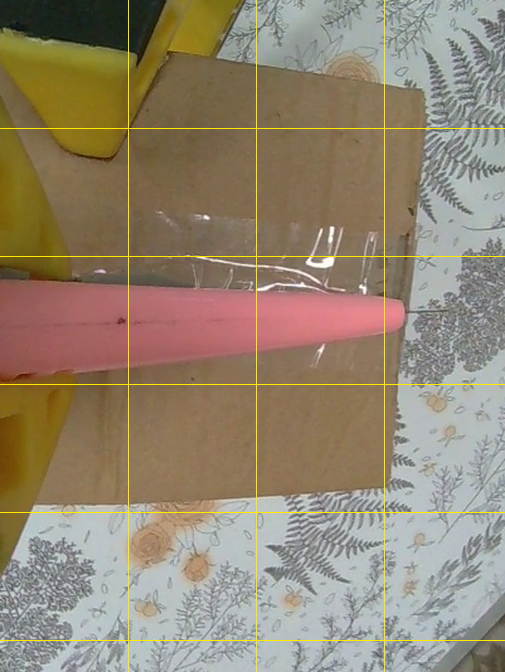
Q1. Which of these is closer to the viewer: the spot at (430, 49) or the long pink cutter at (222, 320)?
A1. The long pink cutter at (222, 320)

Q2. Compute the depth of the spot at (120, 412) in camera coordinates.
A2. 150 mm

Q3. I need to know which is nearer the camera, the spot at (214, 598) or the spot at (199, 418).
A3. The spot at (199, 418)

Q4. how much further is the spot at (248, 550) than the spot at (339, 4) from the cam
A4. 67 mm

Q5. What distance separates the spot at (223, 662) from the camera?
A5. 378 mm

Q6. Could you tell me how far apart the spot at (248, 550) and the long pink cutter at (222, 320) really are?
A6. 322 mm

